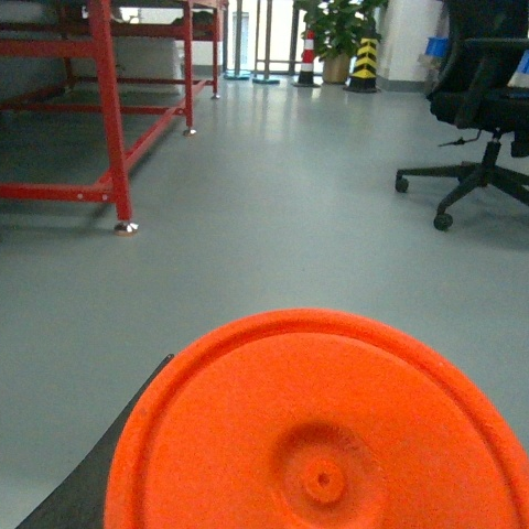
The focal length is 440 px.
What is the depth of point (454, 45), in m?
1.51
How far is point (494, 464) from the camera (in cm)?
6.7
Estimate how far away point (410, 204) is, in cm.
178.4
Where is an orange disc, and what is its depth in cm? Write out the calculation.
Position in the image: (324, 430)
Edges: (128, 418), (503, 418)
Size in the image = 503 - 128 = 375 px
Physical size ~ 6.1 cm
Depth = focal length * physical size / size in the image = 440 * 6.1 / 375 = 7.2 cm
